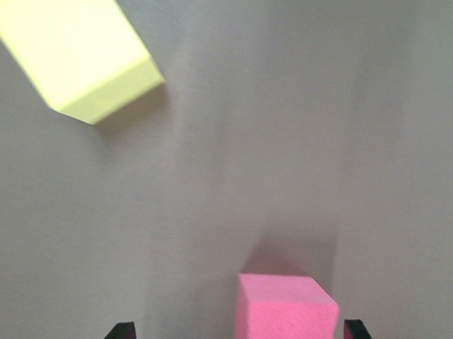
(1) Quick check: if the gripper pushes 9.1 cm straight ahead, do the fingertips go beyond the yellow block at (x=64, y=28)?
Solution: yes
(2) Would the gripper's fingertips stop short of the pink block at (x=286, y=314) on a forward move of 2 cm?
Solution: yes
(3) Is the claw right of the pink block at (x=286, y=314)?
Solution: no
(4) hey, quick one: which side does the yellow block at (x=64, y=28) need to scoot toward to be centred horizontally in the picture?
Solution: right
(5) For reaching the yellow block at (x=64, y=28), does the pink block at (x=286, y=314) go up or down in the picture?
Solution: up
